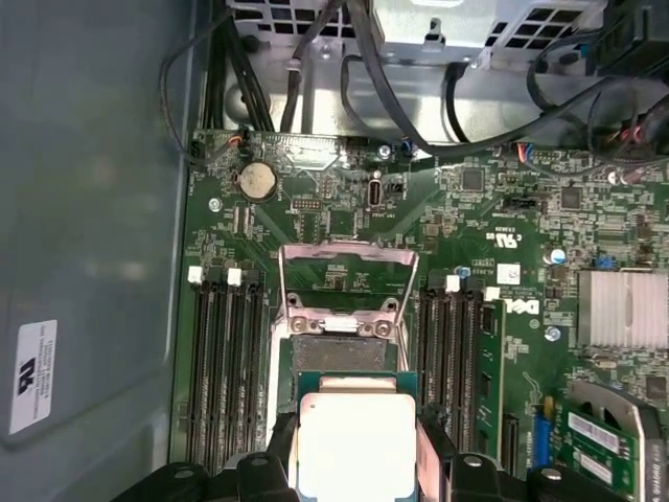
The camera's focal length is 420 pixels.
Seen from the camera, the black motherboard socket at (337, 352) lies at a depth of 229mm.
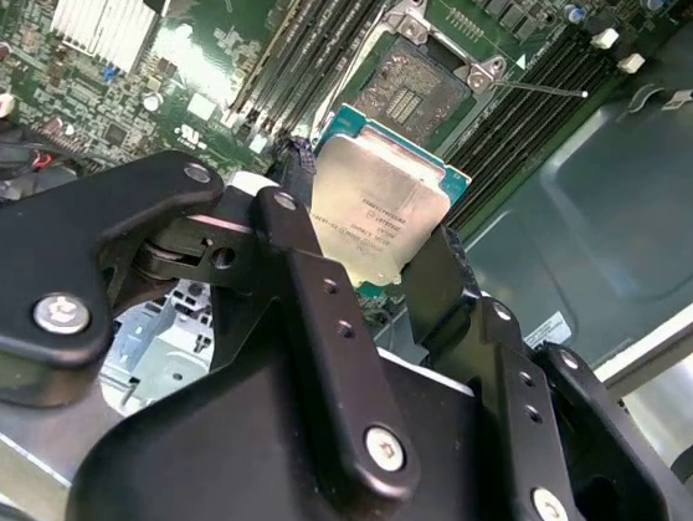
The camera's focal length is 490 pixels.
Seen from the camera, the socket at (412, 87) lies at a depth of 272mm.
